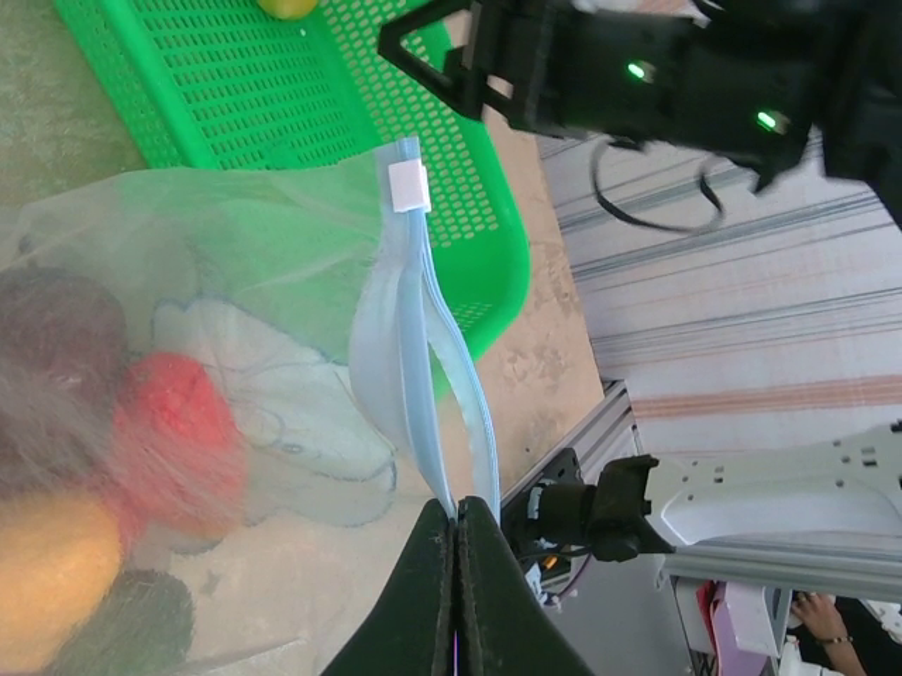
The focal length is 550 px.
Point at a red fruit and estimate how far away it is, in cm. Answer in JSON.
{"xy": [179, 465], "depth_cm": 29.0}
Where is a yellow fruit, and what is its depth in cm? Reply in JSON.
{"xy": [61, 556], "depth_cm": 24.0}
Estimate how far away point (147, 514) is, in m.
0.282
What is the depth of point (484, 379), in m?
0.564
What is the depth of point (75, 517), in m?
0.251
